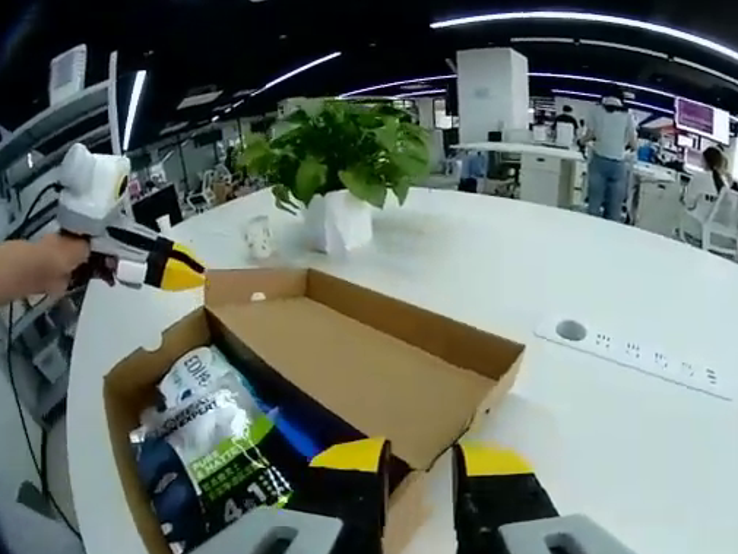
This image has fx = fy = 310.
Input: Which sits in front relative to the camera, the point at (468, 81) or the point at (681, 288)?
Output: point at (681, 288)
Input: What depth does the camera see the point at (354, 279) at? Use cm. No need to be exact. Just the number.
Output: 51
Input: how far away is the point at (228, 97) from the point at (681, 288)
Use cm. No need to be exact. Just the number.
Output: 712
